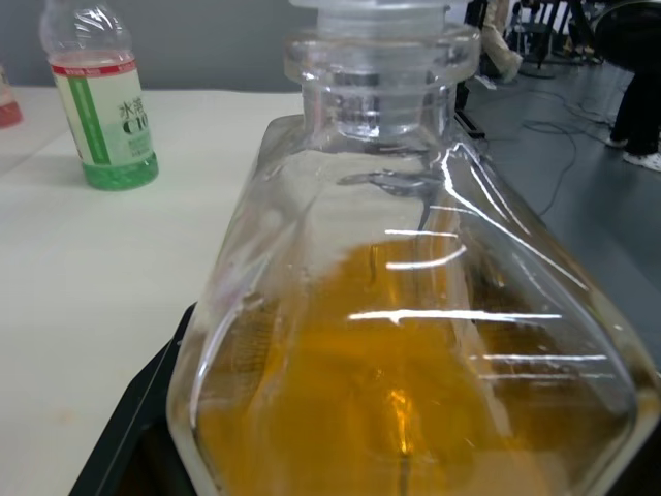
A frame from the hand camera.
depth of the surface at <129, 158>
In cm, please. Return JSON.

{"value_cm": 34.6}

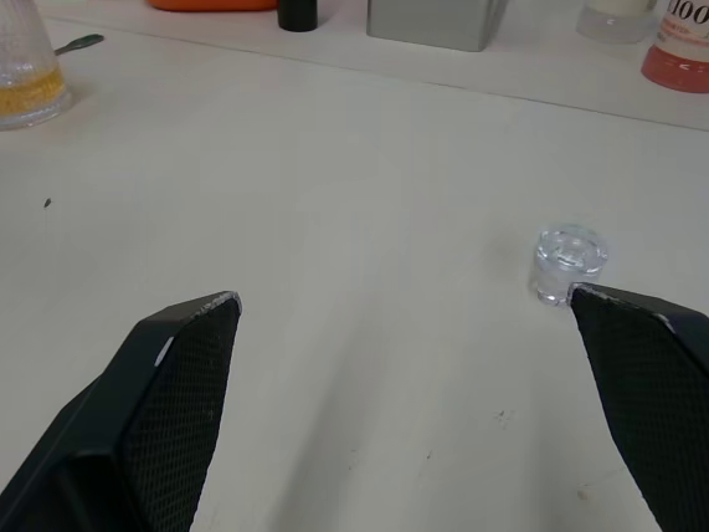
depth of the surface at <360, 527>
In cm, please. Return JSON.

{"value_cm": 14.5}

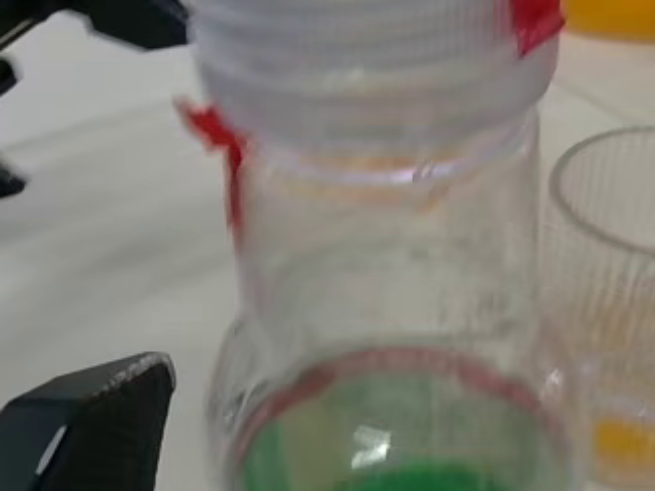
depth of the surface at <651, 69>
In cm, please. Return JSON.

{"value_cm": 48.1}

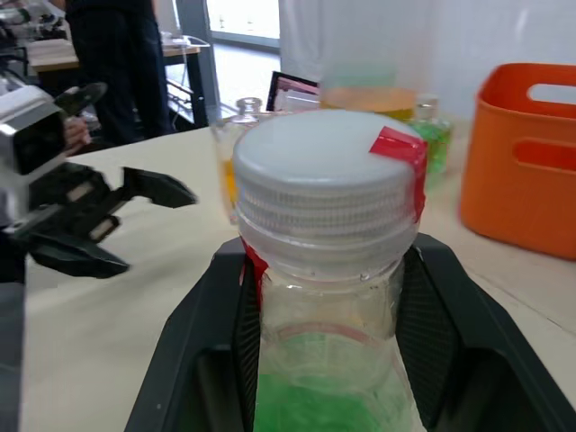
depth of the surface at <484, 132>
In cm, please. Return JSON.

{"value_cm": 35.3}

